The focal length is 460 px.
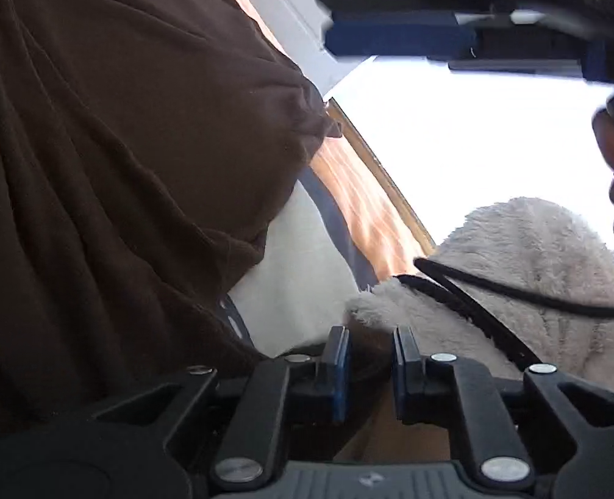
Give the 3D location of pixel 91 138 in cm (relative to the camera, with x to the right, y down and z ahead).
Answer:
(-9.7, -4.8, 18.2)

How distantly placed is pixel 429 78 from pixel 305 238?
4.286 feet

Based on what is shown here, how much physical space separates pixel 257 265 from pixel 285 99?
0.174 m

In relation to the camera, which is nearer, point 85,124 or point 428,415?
point 428,415

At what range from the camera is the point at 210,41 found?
12.21 inches

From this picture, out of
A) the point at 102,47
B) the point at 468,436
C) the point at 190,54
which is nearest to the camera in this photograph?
the point at 468,436

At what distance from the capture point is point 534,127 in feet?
4.197

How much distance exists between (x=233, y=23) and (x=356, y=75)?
1.218 metres

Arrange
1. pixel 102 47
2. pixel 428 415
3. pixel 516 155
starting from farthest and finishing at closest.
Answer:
pixel 516 155
pixel 102 47
pixel 428 415

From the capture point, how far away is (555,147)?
1.262 m

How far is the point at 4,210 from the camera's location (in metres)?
0.120

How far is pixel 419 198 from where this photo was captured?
1.531 m

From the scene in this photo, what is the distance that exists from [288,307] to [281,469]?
0.590 feet

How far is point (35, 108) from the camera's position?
15.4 cm

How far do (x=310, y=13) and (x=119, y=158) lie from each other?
1520 mm

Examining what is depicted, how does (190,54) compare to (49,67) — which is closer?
(49,67)

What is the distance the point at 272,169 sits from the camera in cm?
28.9

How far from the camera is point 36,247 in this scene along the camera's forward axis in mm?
131

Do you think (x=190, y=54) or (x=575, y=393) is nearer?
(x=575, y=393)

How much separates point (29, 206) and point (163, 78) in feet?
0.476

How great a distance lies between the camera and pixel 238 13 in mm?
387

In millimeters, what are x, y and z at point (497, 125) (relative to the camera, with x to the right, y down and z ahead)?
(606, -402, 1336)

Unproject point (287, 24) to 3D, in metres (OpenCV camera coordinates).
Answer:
(-0.092, -0.820, 1.526)
